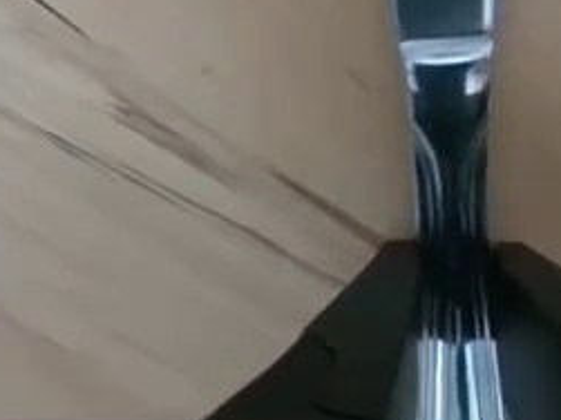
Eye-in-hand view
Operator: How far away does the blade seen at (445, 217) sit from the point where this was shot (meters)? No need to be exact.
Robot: Somewhere near 0.10 meters.
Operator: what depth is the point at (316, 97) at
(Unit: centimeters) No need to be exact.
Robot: 10 centimeters, roughly.
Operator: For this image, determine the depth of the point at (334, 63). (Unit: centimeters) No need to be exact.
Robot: Estimated at 9 centimeters.
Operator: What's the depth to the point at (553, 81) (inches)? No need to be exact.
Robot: Maybe 4 inches.
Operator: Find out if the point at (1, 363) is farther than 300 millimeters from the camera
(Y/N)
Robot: N
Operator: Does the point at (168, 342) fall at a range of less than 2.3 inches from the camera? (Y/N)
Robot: N
